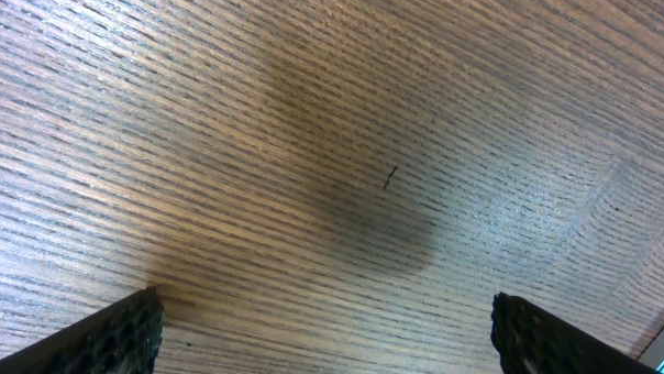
* **lens-to-pixel column 626, row 184 distance:** 116mm
* **pixel column 126, row 232 camera depth:** 91mm
* **pixel column 214, row 168 observed depth:** 90mm
* **depth of pixel column 570, row 191:** 113mm
* **pixel column 214, row 168 to pixel column 0, row 231 straight line:** 53mm
* **depth at pixel column 47, row 196:** 85mm
